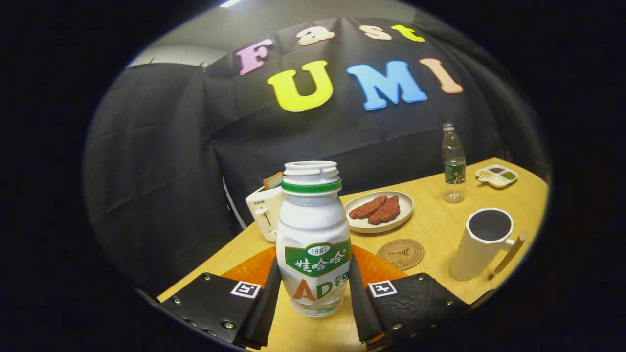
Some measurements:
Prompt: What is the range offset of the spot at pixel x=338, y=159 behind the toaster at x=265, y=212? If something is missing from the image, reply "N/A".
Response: The spot at pixel x=338, y=159 is 30.1 cm farther back.

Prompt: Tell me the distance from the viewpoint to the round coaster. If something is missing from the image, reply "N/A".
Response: I'd say 22.7 cm.

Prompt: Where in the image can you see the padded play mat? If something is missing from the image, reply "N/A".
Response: N/A

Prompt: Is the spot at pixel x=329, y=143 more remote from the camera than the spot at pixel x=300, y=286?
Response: yes

